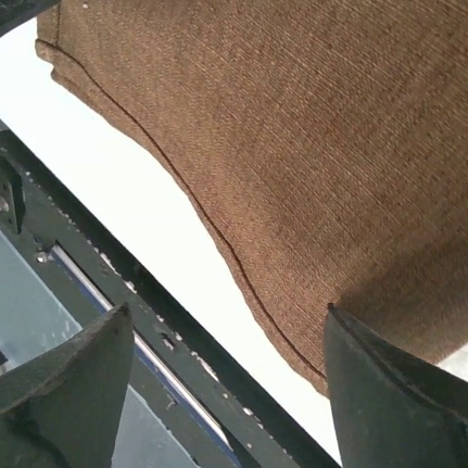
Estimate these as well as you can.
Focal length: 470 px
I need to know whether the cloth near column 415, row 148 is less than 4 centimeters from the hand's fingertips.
No.
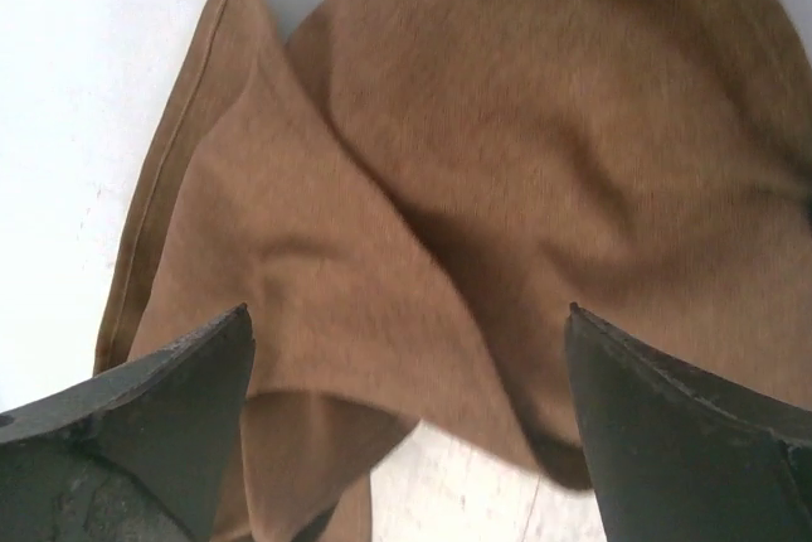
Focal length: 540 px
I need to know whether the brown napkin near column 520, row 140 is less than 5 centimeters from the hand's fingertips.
No.
